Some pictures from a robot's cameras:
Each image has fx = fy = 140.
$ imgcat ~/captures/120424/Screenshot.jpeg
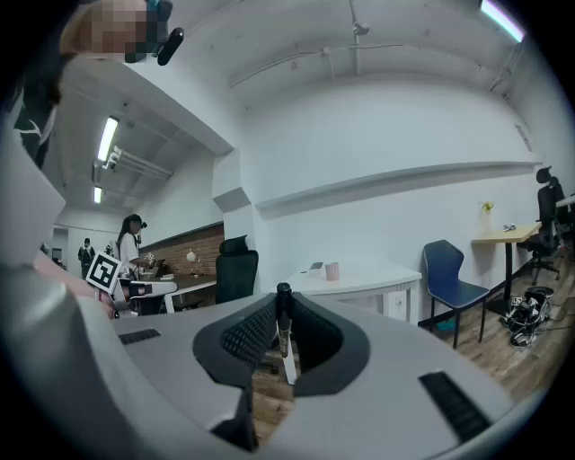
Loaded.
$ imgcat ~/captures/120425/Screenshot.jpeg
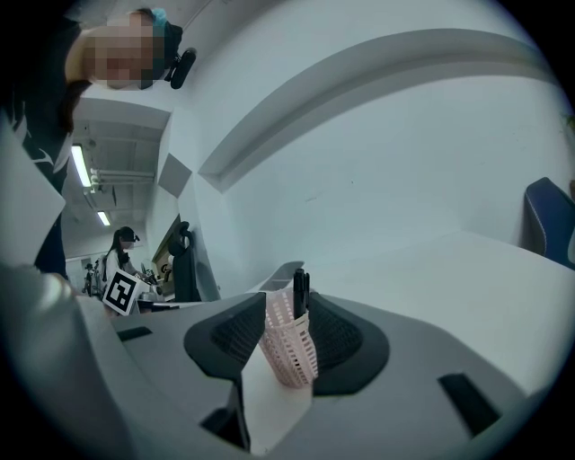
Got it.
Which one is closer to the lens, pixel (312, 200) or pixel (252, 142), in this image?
pixel (312, 200)
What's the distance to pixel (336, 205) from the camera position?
518 millimeters
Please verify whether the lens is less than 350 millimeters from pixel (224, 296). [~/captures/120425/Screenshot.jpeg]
no
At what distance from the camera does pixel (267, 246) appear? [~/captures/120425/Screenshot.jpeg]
726 millimeters
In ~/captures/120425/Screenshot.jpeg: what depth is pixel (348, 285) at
318 millimeters
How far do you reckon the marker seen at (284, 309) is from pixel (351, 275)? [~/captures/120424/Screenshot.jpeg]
853 millimeters
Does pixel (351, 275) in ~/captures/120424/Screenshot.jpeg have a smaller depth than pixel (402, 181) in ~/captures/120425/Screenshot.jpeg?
no
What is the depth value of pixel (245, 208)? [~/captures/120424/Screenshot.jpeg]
1399 millimeters
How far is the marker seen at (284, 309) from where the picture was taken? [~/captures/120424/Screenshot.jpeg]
102 millimeters
